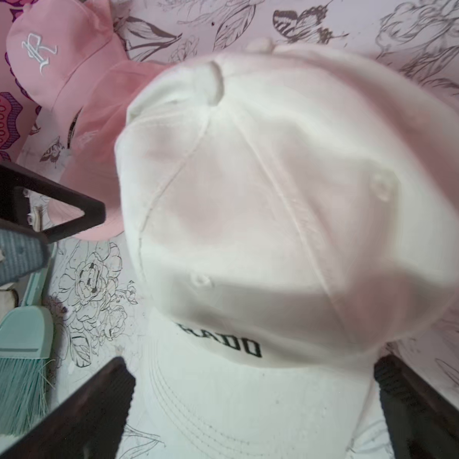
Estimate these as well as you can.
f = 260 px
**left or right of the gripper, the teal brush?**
left

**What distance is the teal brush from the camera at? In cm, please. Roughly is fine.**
26

